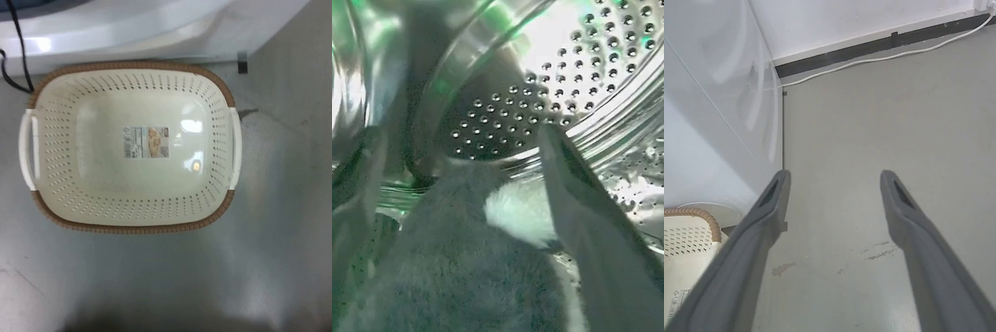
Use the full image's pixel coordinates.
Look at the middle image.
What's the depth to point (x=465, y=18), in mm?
~304 mm.
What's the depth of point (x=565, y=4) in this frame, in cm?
~31.4 cm.
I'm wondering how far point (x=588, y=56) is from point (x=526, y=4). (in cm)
~7.7 cm.
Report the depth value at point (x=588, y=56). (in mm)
~346 mm.
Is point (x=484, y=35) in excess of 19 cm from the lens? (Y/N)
Y.
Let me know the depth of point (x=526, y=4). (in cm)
~30.9 cm.
